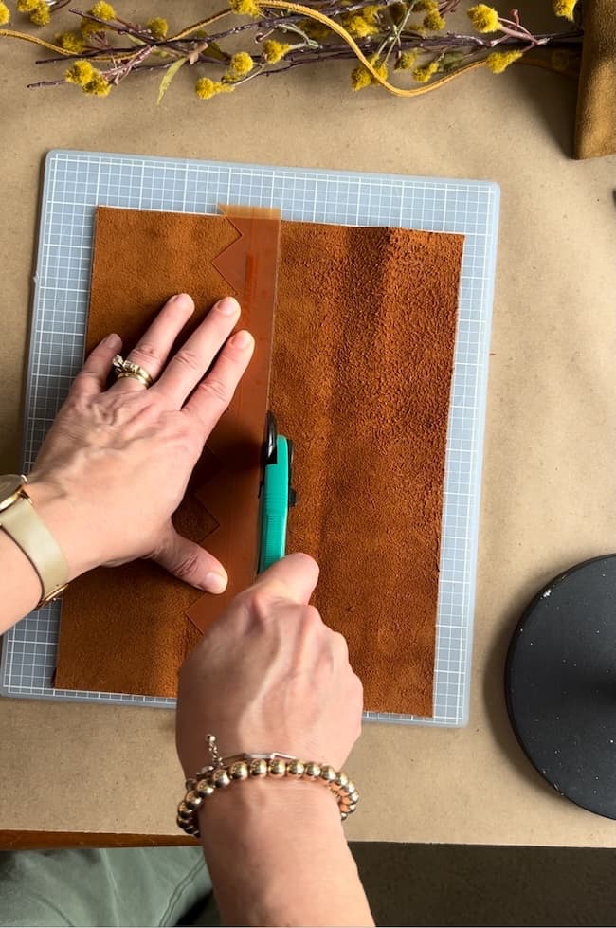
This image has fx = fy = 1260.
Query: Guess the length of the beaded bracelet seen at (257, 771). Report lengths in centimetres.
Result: roughly 6.7 centimetres
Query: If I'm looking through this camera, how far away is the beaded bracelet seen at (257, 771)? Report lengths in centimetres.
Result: roughly 52.5 centimetres
